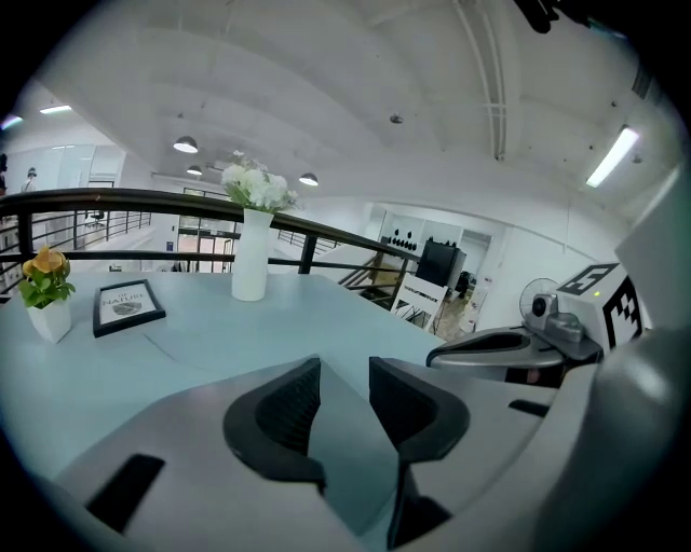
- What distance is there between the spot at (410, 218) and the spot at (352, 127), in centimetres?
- Around 318.9cm, point to point.
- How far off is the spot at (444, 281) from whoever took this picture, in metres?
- Maybe 1.521m.
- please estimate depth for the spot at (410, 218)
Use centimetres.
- Close to 494.2cm.
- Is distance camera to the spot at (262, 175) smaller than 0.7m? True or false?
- True.
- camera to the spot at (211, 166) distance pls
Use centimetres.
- That's 358.7cm.
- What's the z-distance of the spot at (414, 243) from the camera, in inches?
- 195.0in from the camera.
